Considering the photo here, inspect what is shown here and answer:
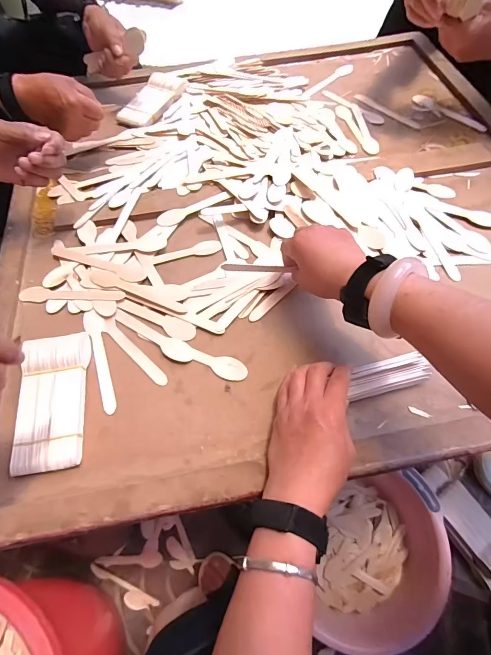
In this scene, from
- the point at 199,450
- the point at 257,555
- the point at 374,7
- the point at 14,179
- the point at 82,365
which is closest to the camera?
the point at 257,555

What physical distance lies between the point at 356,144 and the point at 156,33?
2061mm

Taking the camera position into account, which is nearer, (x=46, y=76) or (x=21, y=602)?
(x=21, y=602)

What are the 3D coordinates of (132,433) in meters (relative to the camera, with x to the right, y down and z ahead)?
(-0.131, 0.123, 0.397)

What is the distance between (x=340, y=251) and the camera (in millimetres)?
361

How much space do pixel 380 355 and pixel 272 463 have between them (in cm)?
19.7

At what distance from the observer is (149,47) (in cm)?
191.5

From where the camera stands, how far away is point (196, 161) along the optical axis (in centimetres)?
61.7

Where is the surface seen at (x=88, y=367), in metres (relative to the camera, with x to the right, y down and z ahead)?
(-0.195, 0.049, 0.429)

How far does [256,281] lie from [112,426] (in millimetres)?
260

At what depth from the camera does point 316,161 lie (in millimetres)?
591

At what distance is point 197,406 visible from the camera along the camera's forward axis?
41.0 cm

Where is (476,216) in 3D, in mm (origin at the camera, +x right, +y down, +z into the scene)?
(357, -172, 532)

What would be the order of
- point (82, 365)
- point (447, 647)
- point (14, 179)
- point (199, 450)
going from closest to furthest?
point (199, 450)
point (82, 365)
point (14, 179)
point (447, 647)

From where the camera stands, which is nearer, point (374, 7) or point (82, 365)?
point (82, 365)

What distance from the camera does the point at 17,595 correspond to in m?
0.422

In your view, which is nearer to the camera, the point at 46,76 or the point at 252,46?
the point at 46,76

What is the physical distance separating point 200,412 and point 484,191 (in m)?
0.574

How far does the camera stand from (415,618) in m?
0.586

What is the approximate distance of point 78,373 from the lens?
1.374 ft

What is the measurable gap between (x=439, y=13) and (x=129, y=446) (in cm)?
77.6

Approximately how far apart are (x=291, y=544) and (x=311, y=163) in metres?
0.556

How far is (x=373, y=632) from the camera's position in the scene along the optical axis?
1.977 ft
